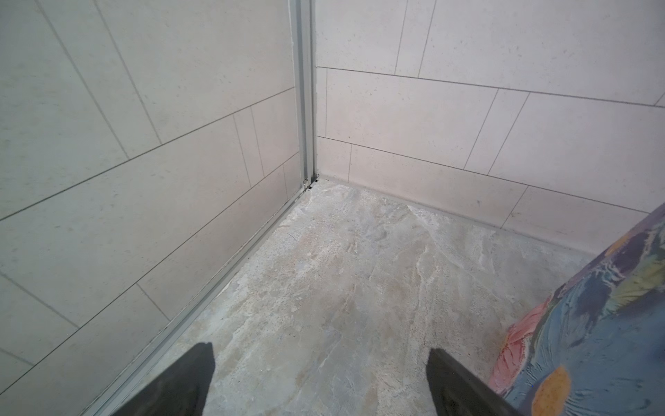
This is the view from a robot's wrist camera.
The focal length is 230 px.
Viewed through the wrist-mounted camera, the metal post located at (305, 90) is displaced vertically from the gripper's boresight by 9.6 cm up.
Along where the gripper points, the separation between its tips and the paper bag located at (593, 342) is 3.0 cm.
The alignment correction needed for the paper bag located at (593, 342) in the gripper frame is 16.3 cm right and 3.4 cm down.
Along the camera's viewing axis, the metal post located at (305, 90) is 44.2 cm out.
